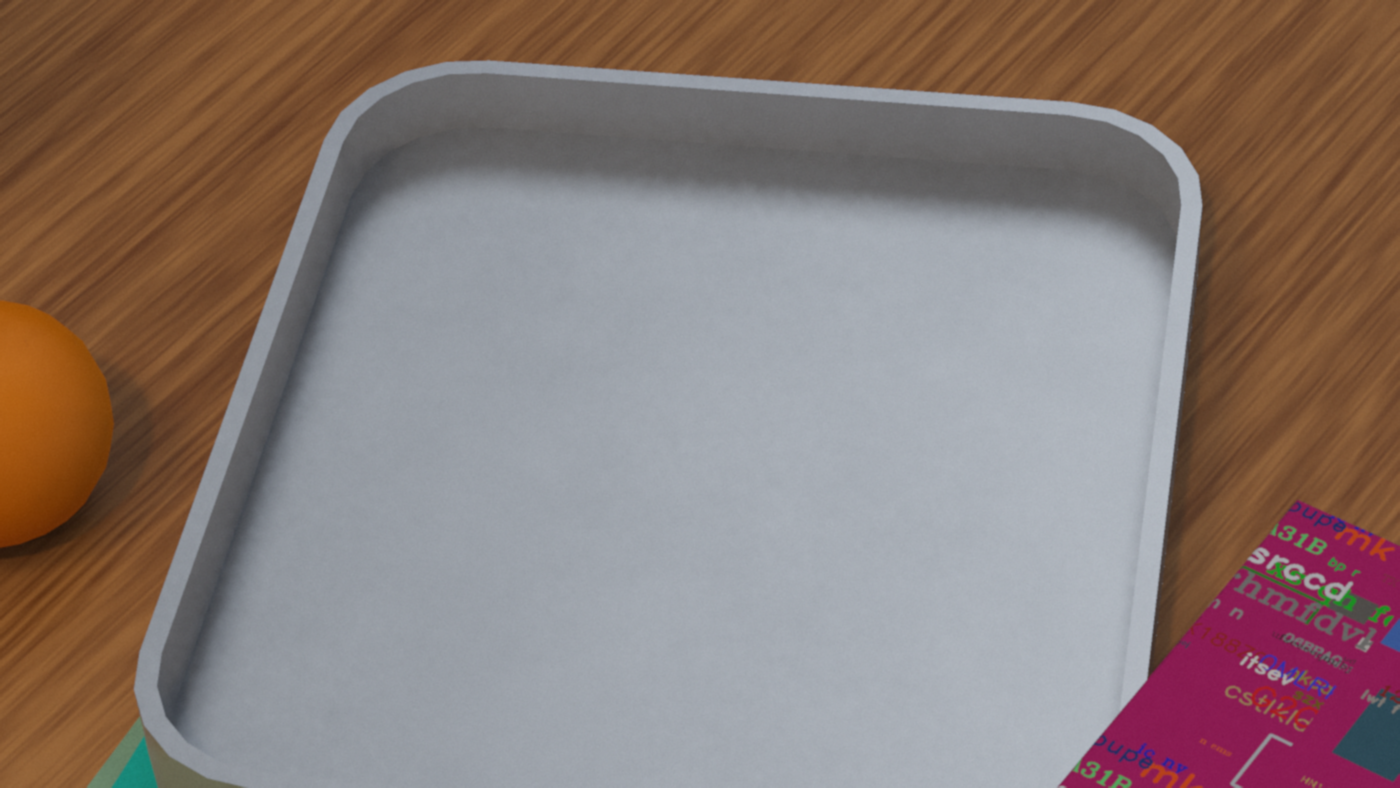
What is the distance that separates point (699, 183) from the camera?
3.356 ft

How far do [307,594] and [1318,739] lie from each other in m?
0.254

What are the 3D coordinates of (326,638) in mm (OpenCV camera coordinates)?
(-87, 57, 914)

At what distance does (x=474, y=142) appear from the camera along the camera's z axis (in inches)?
40.90

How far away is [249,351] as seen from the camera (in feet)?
3.142

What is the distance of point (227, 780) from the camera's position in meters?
0.860

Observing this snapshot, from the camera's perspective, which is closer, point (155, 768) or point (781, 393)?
point (155, 768)

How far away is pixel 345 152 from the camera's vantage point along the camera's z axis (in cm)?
101.6

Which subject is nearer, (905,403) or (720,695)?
(720,695)

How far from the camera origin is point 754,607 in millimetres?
914

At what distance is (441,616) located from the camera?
3.009 ft

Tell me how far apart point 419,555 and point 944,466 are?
0.128 m

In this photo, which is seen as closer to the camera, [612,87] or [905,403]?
[905,403]

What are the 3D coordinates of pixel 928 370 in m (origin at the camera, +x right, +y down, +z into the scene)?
(0.057, -0.006, 0.968)

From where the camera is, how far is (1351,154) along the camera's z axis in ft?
3.359

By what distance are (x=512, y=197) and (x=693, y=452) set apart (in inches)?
4.23

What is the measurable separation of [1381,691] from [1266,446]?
15.1cm
